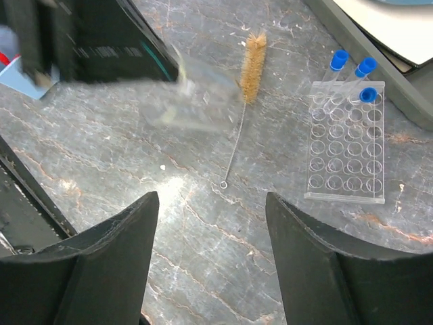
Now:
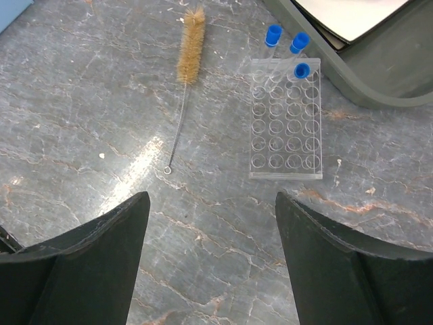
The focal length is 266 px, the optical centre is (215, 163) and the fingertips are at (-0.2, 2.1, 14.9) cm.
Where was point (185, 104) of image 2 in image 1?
[243, 123]
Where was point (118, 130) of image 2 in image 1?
[178, 144]
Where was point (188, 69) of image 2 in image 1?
[248, 90]
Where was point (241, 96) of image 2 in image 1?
[298, 116]
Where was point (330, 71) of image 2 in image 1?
[395, 94]
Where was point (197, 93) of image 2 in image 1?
[256, 112]
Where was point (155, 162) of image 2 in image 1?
[212, 176]
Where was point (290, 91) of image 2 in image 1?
[350, 113]
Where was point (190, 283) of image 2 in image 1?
[240, 297]
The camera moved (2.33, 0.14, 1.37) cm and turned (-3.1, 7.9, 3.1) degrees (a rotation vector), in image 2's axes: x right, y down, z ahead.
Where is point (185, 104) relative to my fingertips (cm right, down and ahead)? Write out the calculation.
In image 1: (243, 123)
Lens distortion: small
With the camera's turn undone = (243, 123) rotated by (3.1, -7.9, -3.1) degrees = (204, 108)
Shift in x = 204 - 185 = 19 px
Pixels from centre = 204 - 215 = -11 px
Depth = (focal length * move right - pixels from centre * move ahead) / shift = (266 * 2.33 - (-11) * 1.37) / 19 = (619.78 - (-15.07)) / 19 = 634.85 / 19 = 33.4 cm
Right of the camera = (x - centre x) * depth / focal length = (185 - 215) * 33.4 / 266 = -3.8 cm
Down from the camera = (y - centre y) * depth / focal length = (104 - 163) * 33.4 / 266 = -7.4 cm
Offset = (right, down, depth) - fingertips = (-3.8, -7.4, 33.4) - (-0.2, 2.1, 14.9) = (-3.6, -9.5, 18.5) cm
Between the fingers? no
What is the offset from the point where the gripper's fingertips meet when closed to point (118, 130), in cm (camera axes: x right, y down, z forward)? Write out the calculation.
In image 1: (178, 144)
Lens distortion: small, but the parallax is too slight for a reliable depth
Estimated depth: about 33.2 cm
Right of the camera = (x - centre x) * depth / focal length = (118 - 215) * 33.2 / 266 = -12.1 cm
Down from the camera = (y - centre y) * depth / focal length = (130 - 163) * 33.2 / 266 = -4.1 cm
Offset = (right, down, depth) - fingertips = (-12.1, -4.1, 33.2) - (-0.2, 2.1, 14.9) = (-11.9, -6.2, 18.3) cm
Between the fingers? no
